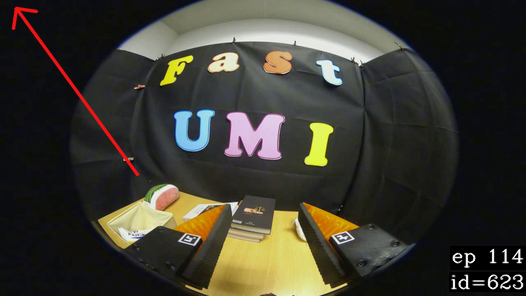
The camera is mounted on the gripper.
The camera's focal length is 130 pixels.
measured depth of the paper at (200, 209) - 0.582 meters
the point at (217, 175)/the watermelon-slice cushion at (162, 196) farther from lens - the point at (217, 175)
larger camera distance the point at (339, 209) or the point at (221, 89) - the point at (339, 209)
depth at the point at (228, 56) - 0.742 meters
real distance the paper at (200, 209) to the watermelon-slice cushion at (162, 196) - 0.256 meters
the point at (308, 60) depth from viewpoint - 0.775 meters
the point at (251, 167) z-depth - 0.885 meters
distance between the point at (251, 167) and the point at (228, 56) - 0.985 meters
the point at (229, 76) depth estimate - 0.778 meters
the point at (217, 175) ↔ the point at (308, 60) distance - 1.231 meters
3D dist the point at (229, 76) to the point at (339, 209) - 1.513 meters
